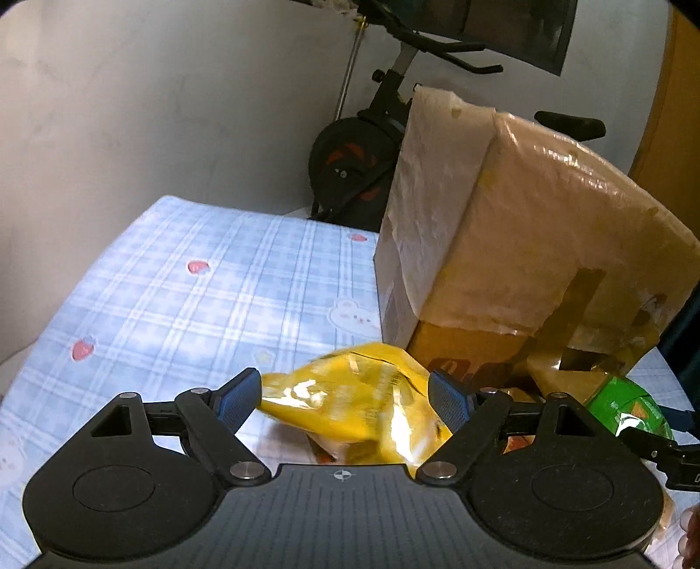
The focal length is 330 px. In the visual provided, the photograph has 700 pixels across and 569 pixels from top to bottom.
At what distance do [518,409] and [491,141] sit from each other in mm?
120

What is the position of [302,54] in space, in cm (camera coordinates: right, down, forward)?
(-16.5, -92.7, 101.3)

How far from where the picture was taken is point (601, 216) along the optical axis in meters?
0.149

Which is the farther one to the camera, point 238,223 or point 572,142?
point 238,223

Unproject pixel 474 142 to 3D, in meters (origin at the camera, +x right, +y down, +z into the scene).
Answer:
(0.066, -0.077, 0.145)

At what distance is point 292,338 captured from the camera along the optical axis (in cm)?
29.0

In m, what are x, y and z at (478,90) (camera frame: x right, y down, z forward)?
(0.517, -0.793, 1.020)

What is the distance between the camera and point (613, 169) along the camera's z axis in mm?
132

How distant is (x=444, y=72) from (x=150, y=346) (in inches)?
53.57

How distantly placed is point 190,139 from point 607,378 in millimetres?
1120

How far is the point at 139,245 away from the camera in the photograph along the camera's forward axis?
352 mm

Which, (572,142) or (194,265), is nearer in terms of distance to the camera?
(572,142)

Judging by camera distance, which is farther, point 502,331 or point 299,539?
point 502,331

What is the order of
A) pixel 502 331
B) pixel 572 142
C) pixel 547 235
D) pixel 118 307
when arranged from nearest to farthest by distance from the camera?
pixel 572 142 < pixel 547 235 < pixel 502 331 < pixel 118 307

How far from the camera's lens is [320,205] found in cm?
137.7

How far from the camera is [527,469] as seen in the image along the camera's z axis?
0.178ft

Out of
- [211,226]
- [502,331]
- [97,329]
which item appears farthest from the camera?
[211,226]

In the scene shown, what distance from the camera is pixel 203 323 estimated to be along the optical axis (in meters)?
0.281

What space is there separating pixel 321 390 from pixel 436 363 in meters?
0.108

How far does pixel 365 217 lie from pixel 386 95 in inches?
19.36

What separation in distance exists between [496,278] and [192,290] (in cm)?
27.7

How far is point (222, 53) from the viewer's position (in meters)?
0.767

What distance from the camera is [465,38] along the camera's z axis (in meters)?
1.010
